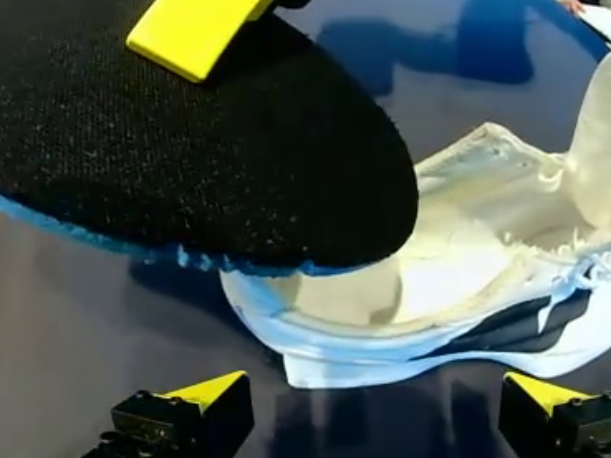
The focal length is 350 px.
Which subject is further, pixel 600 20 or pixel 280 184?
pixel 600 20

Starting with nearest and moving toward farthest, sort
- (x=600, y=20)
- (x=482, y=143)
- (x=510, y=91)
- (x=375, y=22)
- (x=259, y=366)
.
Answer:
(x=482, y=143), (x=259, y=366), (x=510, y=91), (x=375, y=22), (x=600, y=20)

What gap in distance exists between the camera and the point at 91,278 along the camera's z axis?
278 millimetres

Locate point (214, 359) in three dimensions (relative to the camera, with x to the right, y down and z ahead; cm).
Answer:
(-6.4, 8.5, 21.9)

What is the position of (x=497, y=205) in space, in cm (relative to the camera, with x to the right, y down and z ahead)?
(9.8, -1.3, 16.1)

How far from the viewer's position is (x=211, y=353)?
0.22 metres

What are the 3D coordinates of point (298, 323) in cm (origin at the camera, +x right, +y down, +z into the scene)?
(-0.3, 3.5, 13.0)

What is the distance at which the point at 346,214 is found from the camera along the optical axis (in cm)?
7.4

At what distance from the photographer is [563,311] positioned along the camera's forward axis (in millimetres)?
130

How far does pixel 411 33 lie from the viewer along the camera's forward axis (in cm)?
38.6

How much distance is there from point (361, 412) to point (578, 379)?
14.2cm

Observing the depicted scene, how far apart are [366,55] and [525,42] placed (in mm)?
224

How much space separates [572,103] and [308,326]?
1.192 ft

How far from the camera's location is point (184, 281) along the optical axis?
255 mm

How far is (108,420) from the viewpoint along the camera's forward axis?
0.21 m

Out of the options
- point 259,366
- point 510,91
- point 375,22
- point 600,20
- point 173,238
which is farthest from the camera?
point 600,20

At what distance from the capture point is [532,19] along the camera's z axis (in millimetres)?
389

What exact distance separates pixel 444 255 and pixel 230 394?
0.15 metres

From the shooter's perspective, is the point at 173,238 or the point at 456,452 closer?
the point at 173,238

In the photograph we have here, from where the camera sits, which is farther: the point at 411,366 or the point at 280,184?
the point at 411,366

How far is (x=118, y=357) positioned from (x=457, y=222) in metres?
0.26

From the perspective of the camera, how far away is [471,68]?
329 millimetres

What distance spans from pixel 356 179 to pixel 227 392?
0.222ft
